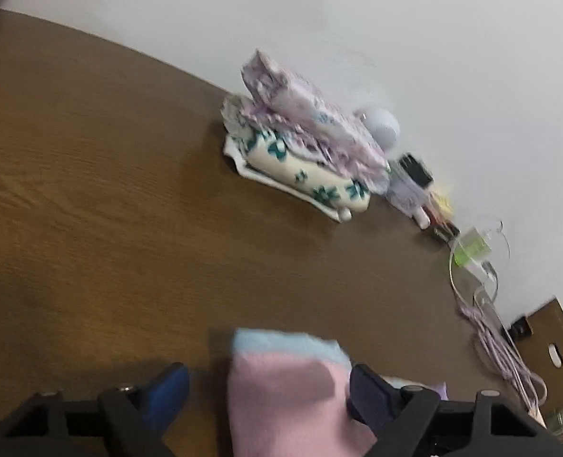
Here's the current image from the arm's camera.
> Who's farther from the camera here, the surface at (103, 411) or the surface at (439, 209)?
The surface at (439, 209).
> Is the camera closer to the surface at (208, 346) than to the surface at (95, 357)? Answer yes or no.
No.
> the camera and the surface at (450, 337) more than 9 inches apart? Answer yes or no.
Yes.
> farther from camera: the surface at (309, 184) than the surface at (427, 17)? Answer yes or no.
No.
